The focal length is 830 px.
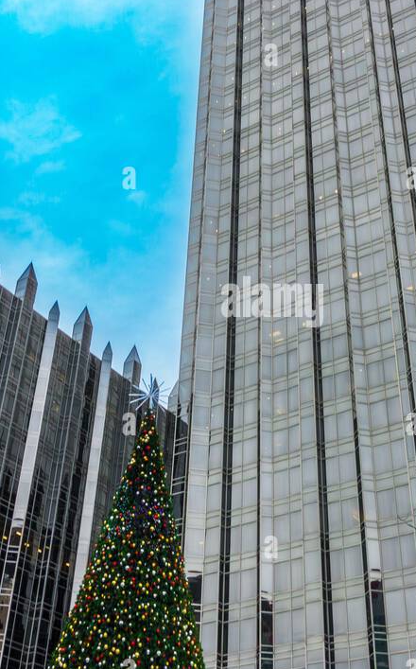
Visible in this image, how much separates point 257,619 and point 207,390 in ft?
46.3

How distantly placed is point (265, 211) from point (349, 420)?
16756 mm

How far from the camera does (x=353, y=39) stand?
182 feet

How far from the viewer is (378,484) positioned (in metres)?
40.0

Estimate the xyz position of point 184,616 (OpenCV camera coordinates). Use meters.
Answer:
(-0.43, 5.37, 15.88)

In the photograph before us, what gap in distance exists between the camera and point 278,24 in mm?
61204

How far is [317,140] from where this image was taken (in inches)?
2102

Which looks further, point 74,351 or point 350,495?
point 74,351

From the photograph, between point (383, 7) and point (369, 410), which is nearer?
point (369, 410)

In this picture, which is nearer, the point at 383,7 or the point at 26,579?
the point at 26,579

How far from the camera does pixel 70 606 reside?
49615mm

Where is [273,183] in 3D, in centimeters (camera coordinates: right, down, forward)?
(433, -988, 5441)

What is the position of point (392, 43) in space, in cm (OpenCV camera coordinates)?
(1188, -1869, 5298)

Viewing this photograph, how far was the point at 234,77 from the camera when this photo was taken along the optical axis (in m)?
61.5

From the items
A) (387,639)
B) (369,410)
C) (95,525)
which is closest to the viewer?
(387,639)

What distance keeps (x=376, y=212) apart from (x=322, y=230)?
350cm

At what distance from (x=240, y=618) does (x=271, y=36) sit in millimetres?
41314

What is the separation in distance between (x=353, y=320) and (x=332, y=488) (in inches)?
377

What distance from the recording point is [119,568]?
16.0 meters

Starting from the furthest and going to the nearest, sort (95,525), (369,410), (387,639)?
(95,525), (369,410), (387,639)

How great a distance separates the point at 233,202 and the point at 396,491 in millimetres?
24220

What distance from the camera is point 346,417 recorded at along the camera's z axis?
42.8 m

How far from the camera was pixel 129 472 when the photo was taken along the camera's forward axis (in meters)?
17.7
